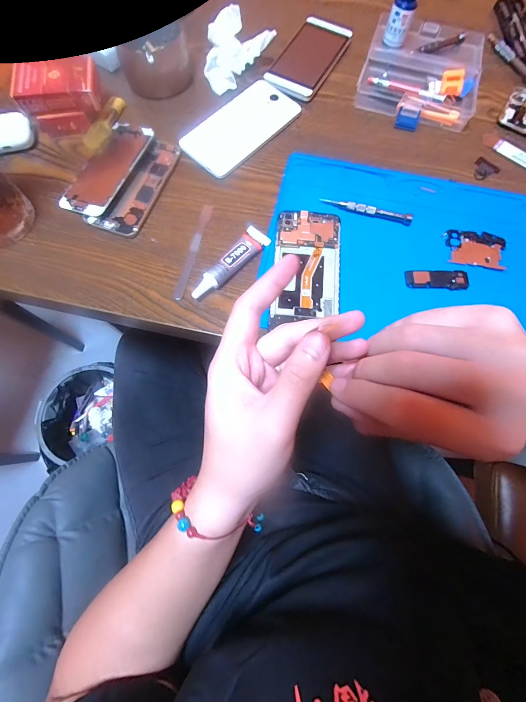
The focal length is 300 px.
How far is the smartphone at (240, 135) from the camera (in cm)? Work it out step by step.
Opposite edges: (197, 163), (282, 93)
Physical span across the line of sight ≈ 14.0 cm
Span in the image = √((282 - 197)² + (163 - 93)²) = 110 px
Distance = focal length · physical span / span in the image = 300 · 14.0 / 110 = 38.2 cm
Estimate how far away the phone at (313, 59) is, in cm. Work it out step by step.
Opposite edges: (333, 23), (283, 93)
Physical span across the line of sight ≈ 11.8 cm
Span in the image = √((333 - 283)² + (93 - 23)²) = 86 px
Distance = focal length · physical span / span in the image = 300 · 11.8 / 86 = 41.2 cm
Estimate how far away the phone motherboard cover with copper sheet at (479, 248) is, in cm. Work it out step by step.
Opposite edges: (445, 241), (505, 248)
Physical span across the line of sight ≈ 6.7 cm
Span in the image = √((505 - 445)² + (248 - 241)²) = 60 px
Distance = focal length · physical span / span in the image = 300 · 6.7 / 60 = 33.5 cm
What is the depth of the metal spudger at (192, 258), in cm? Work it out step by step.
Opposite edges: (209, 205), (176, 300)
Physical span across the line of sight ≈ 11.2 cm
Span in the image = √((209 - 176)² + (300 - 205)²) = 101 px
Distance = focal length · physical span / span in the image = 300 · 11.2 / 101 = 33.3 cm
